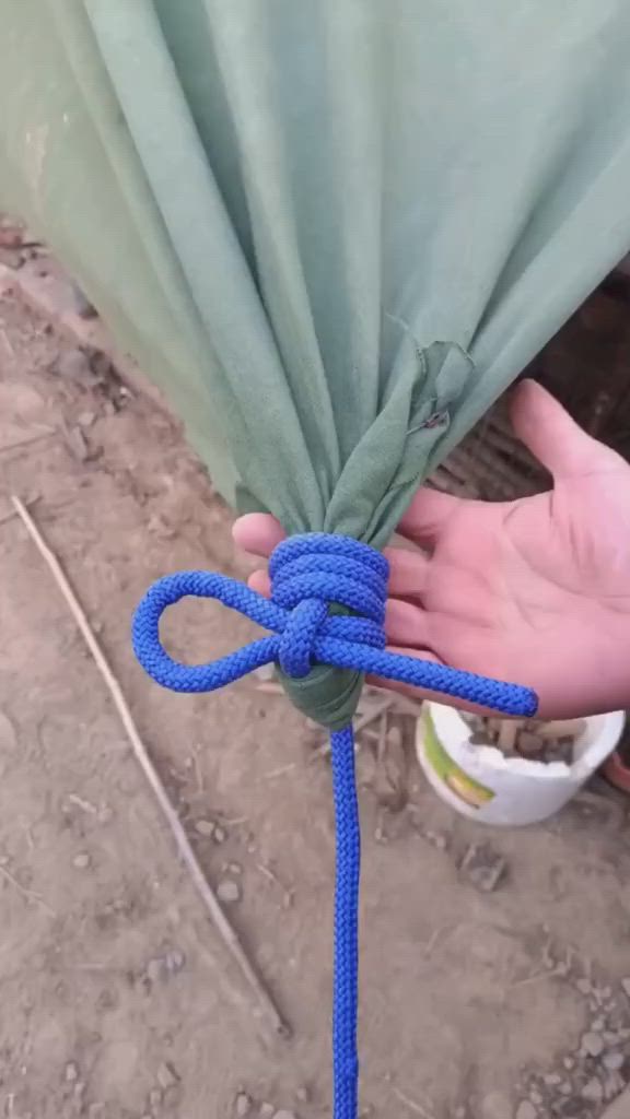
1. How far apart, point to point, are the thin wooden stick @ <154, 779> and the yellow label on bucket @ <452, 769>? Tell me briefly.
roughly 0.35 meters
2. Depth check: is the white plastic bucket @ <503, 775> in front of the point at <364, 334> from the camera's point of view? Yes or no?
No.
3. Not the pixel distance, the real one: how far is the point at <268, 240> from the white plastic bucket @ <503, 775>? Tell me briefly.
Somewhere around 0.71 meters.
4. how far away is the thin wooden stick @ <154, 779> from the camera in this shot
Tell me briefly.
Approximately 1.75 meters.
